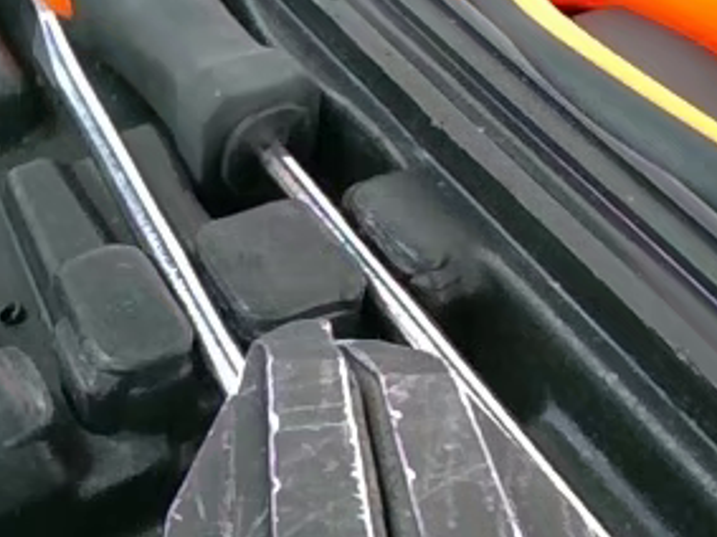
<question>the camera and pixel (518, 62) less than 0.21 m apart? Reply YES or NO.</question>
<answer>YES</answer>
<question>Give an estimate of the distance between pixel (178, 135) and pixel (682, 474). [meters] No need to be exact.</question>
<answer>0.08 m</answer>
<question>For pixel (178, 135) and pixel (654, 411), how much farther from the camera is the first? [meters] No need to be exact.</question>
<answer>0.03 m</answer>
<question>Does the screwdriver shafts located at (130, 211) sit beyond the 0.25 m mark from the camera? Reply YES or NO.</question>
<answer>NO</answer>
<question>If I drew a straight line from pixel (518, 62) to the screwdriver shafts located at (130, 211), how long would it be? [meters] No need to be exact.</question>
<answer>0.06 m</answer>
